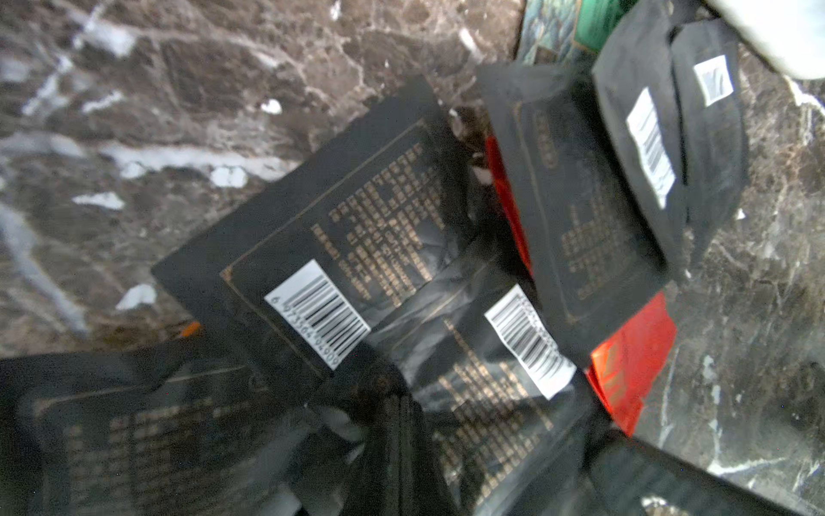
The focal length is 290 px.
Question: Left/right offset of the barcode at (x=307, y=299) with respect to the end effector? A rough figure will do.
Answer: About 3 centimeters left, I think.

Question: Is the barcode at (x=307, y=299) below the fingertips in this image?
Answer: No.

